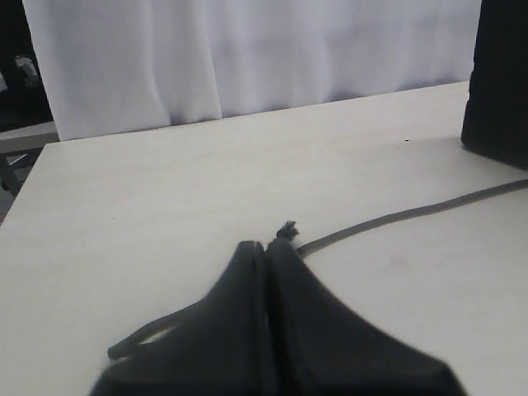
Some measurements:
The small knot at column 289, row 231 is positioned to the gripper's right.
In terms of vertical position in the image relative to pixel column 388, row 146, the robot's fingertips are further down.
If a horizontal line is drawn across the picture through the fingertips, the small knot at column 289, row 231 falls above it.
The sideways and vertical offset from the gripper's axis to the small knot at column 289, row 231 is 1.0 inches right and 4.7 inches down.
